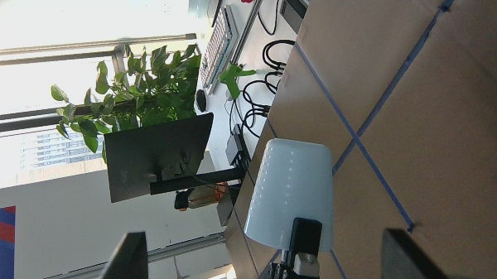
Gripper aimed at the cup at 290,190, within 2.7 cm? no
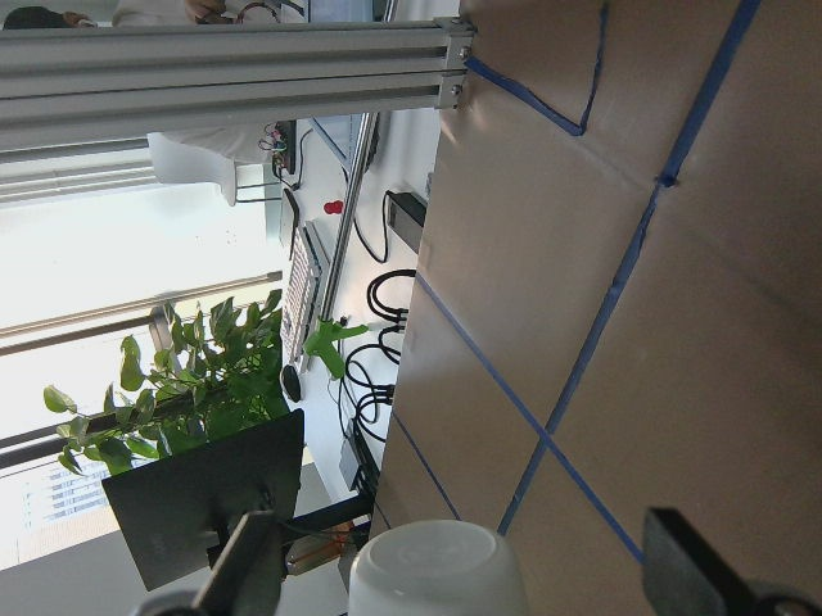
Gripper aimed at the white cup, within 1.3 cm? no
